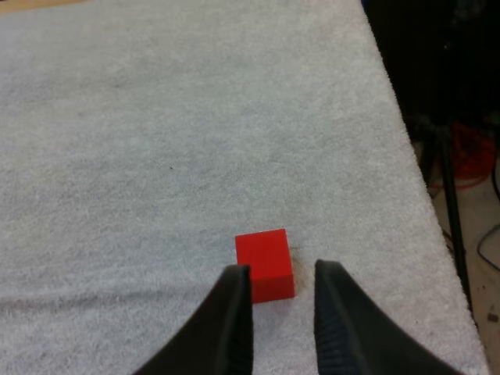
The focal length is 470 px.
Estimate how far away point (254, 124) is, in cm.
49.0
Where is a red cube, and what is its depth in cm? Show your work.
Pixel: (266, 264)
Edges: (260, 232), (270, 301)
Span in pixels = √((270 − 260)² + (301 − 232)²) = 70 px
Actual span ≈ 5.4 cm
Depth = focal length × actual span / span in pixels = 470 × 5.4 / 70 = 36.3 cm
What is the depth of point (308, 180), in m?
0.438
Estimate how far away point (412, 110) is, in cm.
105.7
